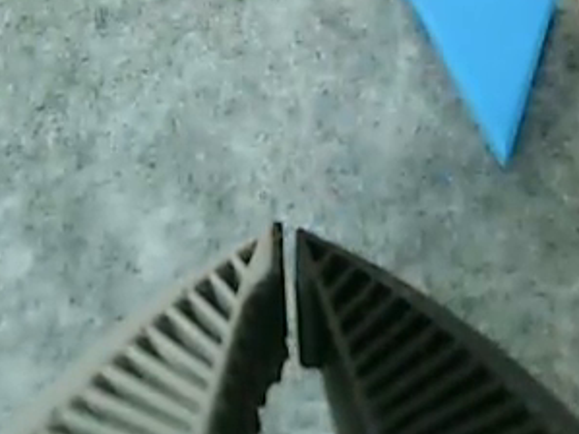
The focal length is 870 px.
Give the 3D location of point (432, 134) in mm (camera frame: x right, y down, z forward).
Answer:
(29, -16, 173)

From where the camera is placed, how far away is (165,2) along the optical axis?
0.193 metres

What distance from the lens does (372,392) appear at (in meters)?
0.097

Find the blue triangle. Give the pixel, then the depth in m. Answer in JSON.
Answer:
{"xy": [481, 39], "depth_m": 0.162}

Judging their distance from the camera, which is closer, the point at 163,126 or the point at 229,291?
the point at 229,291

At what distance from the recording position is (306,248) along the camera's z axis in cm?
12.7

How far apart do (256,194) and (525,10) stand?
2.57 inches

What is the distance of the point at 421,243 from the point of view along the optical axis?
0.170 metres

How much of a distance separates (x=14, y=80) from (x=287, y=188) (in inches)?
2.71

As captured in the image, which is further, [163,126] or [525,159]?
[163,126]

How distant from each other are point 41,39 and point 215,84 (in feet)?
0.142

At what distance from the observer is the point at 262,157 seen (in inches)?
7.15

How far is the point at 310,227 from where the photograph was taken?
0.579 feet

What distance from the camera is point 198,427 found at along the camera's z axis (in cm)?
9.1

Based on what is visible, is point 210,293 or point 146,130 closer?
point 210,293

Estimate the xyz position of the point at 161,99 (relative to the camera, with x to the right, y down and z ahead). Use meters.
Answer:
(-0.027, -0.025, 0.190)

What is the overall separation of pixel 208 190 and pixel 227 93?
0.069 ft

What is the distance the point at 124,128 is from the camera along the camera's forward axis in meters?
0.191
